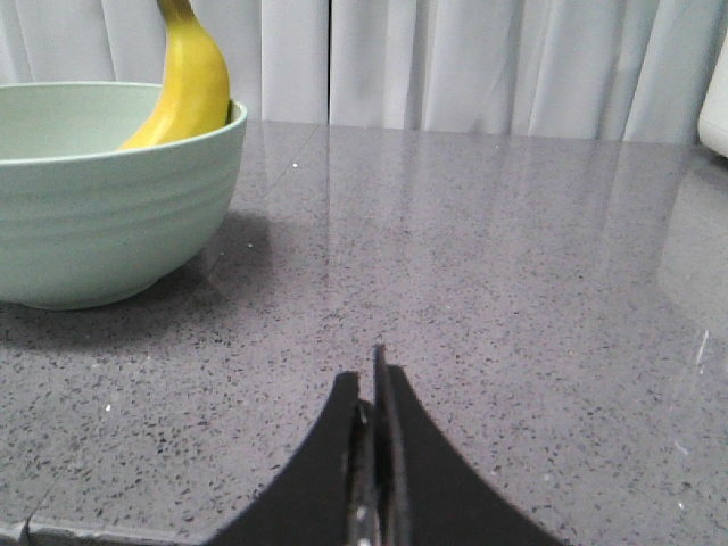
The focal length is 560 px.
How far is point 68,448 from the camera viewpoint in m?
0.213

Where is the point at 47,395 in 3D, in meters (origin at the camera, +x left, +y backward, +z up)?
(0.132, -0.239, -0.057)

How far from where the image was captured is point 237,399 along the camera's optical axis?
241 mm

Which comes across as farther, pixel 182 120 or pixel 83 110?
pixel 83 110

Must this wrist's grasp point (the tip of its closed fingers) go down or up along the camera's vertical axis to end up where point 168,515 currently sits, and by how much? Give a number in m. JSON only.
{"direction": "down", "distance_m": 0.053}

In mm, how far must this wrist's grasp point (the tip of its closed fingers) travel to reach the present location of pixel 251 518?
52

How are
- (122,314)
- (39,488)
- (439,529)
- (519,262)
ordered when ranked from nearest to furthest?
(439,529) < (39,488) < (122,314) < (519,262)

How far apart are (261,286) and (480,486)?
0.270m

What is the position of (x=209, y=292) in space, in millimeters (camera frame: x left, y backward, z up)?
(86, -321, -19)

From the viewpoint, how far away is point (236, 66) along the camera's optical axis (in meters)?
0.736

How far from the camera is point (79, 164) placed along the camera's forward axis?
223 millimetres

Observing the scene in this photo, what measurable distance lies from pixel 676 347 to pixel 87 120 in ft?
1.275

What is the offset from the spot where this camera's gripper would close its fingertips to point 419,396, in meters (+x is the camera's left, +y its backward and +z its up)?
(-0.023, -0.131, -0.028)

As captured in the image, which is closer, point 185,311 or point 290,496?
point 290,496

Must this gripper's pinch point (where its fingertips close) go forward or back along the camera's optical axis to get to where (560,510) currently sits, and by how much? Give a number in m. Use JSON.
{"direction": "forward", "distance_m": 0.080}

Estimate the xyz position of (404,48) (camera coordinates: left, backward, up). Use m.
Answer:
(-0.054, -0.686, 0.258)

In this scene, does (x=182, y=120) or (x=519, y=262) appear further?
(x=519, y=262)

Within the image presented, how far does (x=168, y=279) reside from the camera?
0.334 meters

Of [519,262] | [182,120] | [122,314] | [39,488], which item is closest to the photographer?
[39,488]

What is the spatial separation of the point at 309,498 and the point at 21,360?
9.51 inches

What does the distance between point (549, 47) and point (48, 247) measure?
0.606 metres

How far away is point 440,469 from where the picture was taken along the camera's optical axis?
0.252 feet

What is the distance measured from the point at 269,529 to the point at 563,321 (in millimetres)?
275

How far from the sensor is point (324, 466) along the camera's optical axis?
7.8cm

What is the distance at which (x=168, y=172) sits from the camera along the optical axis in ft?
0.821

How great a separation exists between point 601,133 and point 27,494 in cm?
71.4

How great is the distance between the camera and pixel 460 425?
0.232 meters
